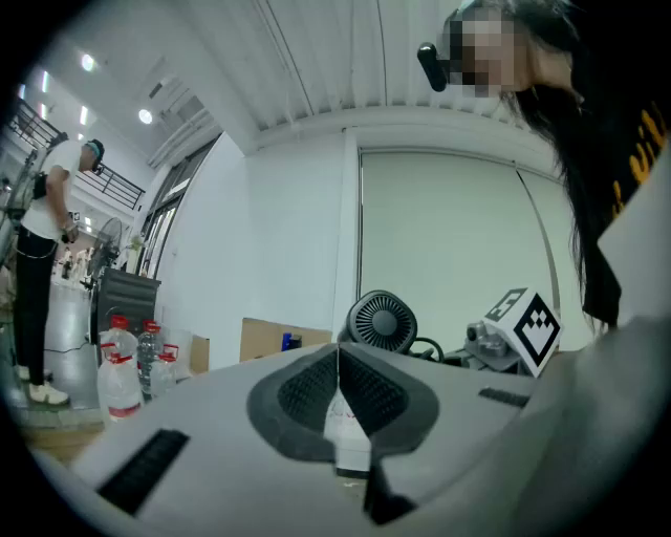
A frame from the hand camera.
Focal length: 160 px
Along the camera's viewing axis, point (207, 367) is 88.6 centimetres out.
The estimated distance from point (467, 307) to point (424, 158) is 128.9 centimetres.
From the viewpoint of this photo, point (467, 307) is 81.0 centimetres away.
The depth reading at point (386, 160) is 123.2 centimetres.
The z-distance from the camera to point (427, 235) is 98.1 centimetres.
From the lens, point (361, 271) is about 101.2 centimetres away.
